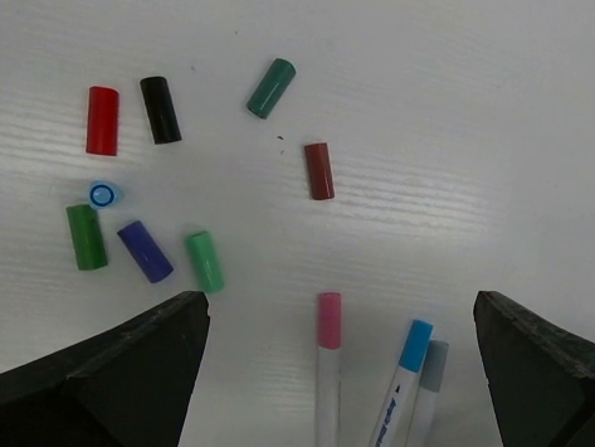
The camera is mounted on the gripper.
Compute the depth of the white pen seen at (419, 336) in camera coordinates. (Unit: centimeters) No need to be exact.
around 30 cm
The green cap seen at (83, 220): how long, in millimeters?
around 29 mm
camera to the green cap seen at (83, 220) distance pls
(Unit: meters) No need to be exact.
around 0.22 m
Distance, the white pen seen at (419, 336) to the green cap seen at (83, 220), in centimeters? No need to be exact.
around 19 cm
